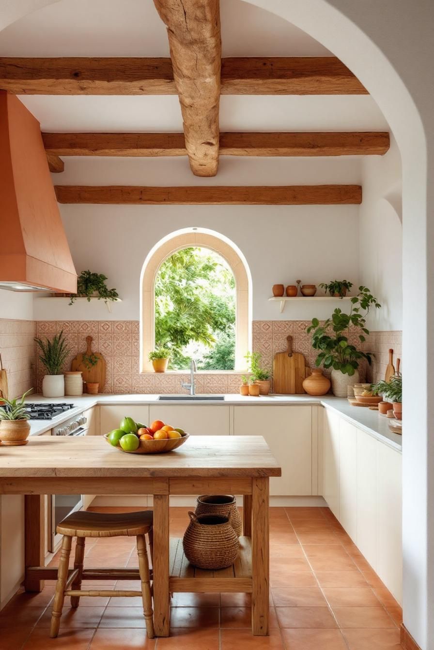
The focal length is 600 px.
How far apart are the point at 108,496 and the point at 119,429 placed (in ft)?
7.50

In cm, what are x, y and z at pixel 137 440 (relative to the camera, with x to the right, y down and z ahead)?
(-39, 58, 300)

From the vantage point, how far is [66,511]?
13.0ft

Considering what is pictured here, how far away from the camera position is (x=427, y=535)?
2.50 meters

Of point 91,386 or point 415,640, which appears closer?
point 415,640

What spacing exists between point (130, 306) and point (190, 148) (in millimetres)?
1691

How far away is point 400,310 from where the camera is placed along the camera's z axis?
15.1 ft

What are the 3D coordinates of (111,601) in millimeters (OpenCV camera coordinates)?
(-581, 1527, 3324)

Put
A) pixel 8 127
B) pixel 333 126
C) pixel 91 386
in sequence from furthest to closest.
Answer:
pixel 91 386 > pixel 333 126 > pixel 8 127

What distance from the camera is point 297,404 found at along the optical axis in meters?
5.11

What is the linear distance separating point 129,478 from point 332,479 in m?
2.36

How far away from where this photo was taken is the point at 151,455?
3047mm

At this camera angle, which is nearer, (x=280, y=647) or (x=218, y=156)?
(x=280, y=647)

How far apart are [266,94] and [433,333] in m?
1.94

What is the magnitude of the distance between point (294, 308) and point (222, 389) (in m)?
1.03

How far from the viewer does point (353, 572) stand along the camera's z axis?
375cm

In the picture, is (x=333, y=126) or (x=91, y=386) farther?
(x=91, y=386)

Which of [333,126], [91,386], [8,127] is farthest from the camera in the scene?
[91,386]

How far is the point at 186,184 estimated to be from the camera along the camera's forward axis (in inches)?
221

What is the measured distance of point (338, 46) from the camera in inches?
102

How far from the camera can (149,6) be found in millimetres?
3004

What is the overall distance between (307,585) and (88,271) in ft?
11.1

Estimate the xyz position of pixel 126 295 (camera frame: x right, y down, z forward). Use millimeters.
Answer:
(-850, -276, 5672)
